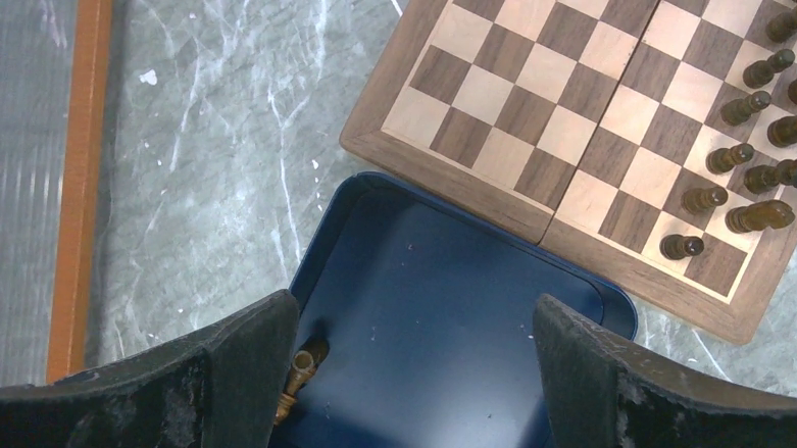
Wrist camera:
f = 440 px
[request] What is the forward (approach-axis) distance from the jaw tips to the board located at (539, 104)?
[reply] Approximately 16.6 centimeters.
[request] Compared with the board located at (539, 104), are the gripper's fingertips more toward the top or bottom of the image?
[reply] Bottom.
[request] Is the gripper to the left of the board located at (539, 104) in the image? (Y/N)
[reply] Y.
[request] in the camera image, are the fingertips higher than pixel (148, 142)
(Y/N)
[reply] N.
